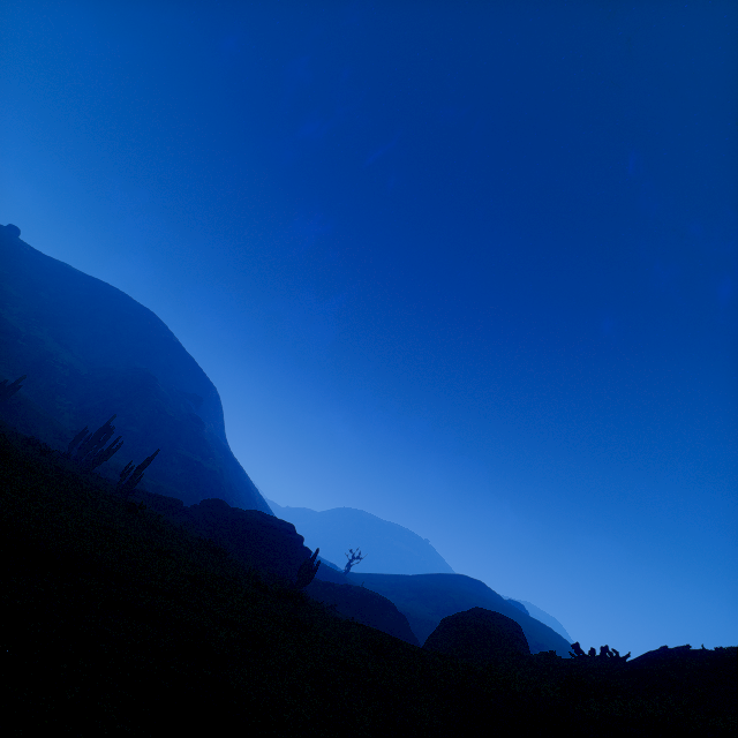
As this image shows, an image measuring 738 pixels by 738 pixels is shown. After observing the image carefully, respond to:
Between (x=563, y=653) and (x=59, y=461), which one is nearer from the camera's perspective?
(x=59, y=461)

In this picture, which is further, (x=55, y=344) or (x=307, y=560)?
(x=55, y=344)

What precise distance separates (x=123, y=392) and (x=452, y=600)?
78.6 m

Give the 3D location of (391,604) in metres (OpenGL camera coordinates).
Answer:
(2.71, -28.46, -44.53)

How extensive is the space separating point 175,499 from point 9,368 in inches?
1797

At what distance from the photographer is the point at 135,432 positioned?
223ft

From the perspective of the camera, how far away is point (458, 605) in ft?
239

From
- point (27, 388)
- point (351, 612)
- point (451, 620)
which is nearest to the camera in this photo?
point (451, 620)

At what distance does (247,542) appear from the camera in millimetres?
35344

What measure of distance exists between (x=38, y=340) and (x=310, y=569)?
250 feet

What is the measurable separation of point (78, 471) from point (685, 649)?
33.3 meters

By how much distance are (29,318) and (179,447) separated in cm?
4028

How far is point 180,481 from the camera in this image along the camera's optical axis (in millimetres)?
65625

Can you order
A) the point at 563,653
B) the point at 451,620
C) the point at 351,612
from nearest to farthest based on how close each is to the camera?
the point at 451,620 < the point at 351,612 < the point at 563,653

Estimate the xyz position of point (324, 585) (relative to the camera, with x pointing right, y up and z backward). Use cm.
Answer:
(-549, -2673, -4562)

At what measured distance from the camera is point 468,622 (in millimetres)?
20719

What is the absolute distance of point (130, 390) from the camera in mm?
76562

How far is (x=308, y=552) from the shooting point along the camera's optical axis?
4250 cm

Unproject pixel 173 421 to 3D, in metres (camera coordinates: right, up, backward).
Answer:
(-41.81, -11.22, -78.94)

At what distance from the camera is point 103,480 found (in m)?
31.2

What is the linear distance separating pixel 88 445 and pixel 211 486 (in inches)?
1566

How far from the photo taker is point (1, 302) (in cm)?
7062

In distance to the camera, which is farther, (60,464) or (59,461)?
(59,461)
